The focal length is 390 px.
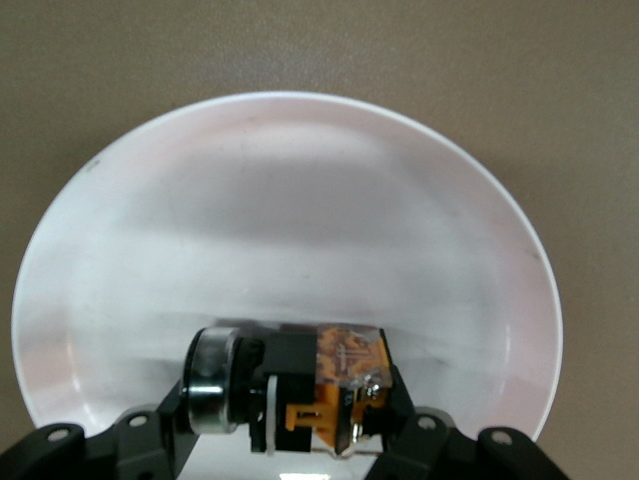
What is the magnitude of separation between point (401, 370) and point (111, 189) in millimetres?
121

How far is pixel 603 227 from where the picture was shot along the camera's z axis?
5.42 inches

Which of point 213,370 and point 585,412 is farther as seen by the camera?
point 585,412

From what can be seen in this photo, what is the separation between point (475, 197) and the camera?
0.394 ft

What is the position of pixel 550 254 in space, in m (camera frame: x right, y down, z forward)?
(0.084, 0.005, 0.140)

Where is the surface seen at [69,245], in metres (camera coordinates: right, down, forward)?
(-0.082, 0.001, 0.124)

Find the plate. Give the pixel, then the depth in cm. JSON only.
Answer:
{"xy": [289, 200], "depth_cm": 13.1}

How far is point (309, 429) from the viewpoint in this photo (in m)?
0.118

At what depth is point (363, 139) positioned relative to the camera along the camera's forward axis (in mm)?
118

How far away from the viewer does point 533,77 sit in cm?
12.3

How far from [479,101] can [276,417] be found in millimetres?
118

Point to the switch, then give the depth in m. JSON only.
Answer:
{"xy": [321, 384], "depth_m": 0.115}

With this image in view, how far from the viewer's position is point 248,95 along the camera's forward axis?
0.103m

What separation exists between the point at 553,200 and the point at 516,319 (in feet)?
0.143

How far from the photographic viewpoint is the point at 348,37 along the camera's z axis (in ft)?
0.392

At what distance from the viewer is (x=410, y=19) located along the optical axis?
0.118 meters

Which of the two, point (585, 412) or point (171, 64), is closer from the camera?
point (171, 64)

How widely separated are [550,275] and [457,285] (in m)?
0.030
